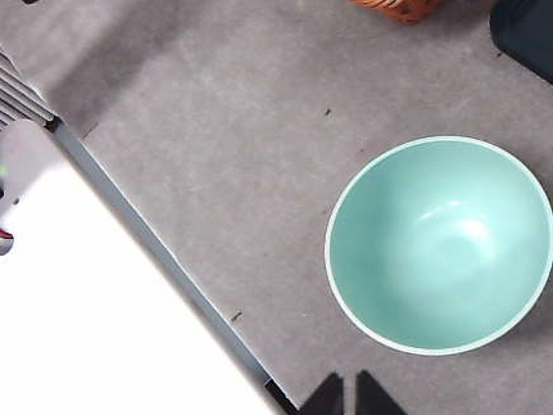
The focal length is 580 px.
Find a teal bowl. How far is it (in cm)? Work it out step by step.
Position in the image: (440, 240)
Opposite edges: (440, 136), (440, 353)
Size in the image = 353 - 136 = 217 px
Real size ≈ 12.1 cm
Distance = focal length × real size / size in the image = 580 × 12.1 / 217 = 32.3 cm
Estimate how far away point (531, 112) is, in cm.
36.5
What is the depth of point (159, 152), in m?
0.452
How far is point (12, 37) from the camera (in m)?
0.554
